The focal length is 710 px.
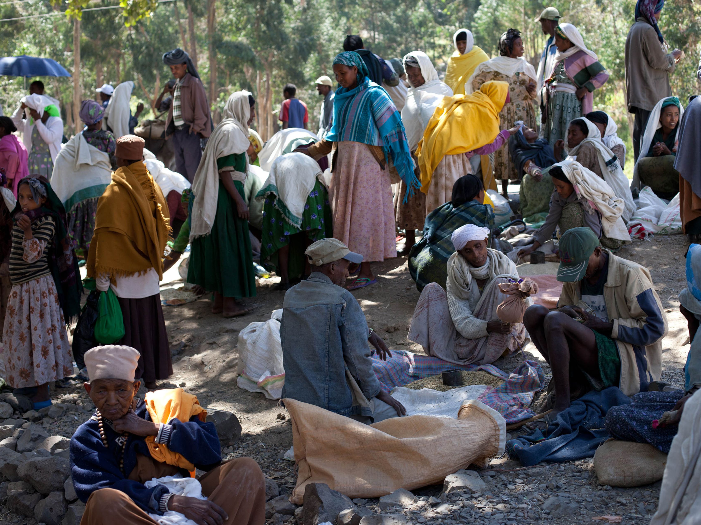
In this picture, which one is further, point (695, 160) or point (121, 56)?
point (121, 56)

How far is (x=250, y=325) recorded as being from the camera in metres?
5.48

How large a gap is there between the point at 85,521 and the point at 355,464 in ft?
4.23

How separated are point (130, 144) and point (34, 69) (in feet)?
27.4

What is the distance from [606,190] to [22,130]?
8.75 metres

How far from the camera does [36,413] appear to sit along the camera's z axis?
4.89m

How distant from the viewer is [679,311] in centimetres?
554

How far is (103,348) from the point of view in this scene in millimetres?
2904

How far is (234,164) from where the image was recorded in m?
6.25

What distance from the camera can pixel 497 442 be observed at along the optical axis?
3536 millimetres

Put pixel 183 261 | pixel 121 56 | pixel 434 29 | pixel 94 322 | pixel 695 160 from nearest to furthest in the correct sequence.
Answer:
pixel 94 322
pixel 695 160
pixel 183 261
pixel 121 56
pixel 434 29

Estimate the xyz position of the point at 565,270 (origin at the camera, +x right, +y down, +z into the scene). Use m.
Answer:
(1.22, 0.05, 4.02)

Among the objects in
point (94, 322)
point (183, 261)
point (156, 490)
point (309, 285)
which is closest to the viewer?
point (156, 490)

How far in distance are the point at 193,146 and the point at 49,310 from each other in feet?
13.2

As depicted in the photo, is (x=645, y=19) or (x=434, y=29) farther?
(x=434, y=29)

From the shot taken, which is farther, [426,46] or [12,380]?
[426,46]

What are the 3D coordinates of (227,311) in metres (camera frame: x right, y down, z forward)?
(-1.13, 0.45, 6.55)

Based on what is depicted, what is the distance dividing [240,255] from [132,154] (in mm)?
1734

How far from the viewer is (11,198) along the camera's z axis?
5147mm

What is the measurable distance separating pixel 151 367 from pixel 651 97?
6.29 m

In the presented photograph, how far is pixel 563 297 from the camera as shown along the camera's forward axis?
429 cm

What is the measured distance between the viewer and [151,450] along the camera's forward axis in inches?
113

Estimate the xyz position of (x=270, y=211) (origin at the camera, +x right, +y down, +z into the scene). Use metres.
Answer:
(-0.76, -0.48, 6.73)
